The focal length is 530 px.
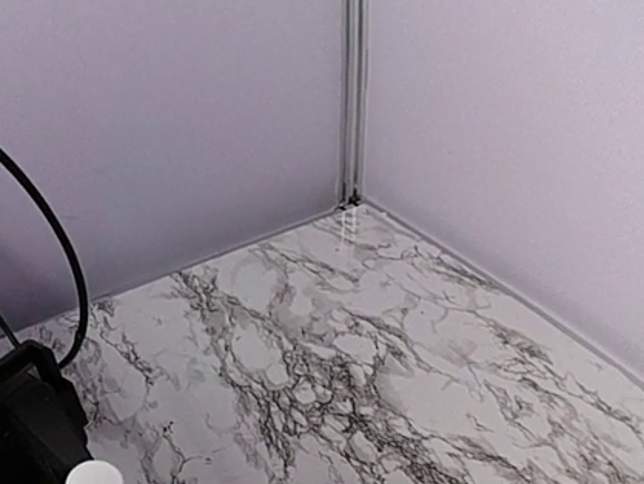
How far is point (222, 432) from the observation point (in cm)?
50.8

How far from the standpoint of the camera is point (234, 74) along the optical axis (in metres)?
0.751

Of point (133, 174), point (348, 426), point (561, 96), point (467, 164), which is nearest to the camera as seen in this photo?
point (348, 426)

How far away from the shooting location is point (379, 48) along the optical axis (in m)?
0.829

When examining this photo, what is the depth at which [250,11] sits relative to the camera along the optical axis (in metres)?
0.720

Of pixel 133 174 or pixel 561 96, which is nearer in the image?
pixel 561 96

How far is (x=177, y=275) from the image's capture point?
2.410 ft

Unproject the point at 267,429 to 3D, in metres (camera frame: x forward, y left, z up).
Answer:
(0.514, 0.053, -0.190)

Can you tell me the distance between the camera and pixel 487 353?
0.620m

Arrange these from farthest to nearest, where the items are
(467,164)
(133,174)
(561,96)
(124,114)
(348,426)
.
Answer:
(467,164), (133,174), (124,114), (561,96), (348,426)

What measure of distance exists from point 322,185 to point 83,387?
56.0cm

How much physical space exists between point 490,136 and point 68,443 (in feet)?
2.217

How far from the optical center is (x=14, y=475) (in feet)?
0.562

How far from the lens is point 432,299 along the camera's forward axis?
0.706 m

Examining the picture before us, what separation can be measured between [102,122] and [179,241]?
0.233 meters

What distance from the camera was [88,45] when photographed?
0.594 metres

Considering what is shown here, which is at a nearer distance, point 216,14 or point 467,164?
point 216,14

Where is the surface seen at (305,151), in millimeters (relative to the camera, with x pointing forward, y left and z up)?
(899, 26, 153)

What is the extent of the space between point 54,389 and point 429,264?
63.7cm

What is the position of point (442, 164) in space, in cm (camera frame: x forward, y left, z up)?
(80.1, -18.7, 12.0)

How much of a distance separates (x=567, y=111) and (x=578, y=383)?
32.6 cm

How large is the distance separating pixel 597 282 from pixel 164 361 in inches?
21.78
